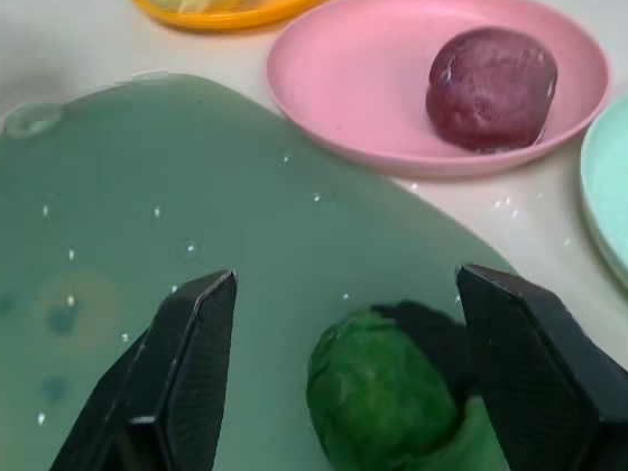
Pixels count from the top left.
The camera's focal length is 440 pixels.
Give the range difference of point (201, 86) relative to point (608, 249).
Answer: about 11.8 cm
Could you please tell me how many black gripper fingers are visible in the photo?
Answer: There are two black gripper fingers visible.
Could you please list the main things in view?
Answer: In view are a green leafy-looking object, a dark purple rounded object, a pink plate, parts of an orange dish and a mint-coloured dish, a large dull green surface, a white tabletop and the black gripper fingers.
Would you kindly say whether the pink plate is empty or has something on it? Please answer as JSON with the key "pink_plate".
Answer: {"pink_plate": "has something on it"}
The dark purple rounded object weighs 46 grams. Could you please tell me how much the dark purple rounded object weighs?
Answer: 46 grams
In this picture, how far from the camera is point (188, 102)?
Answer: about 28.9 cm
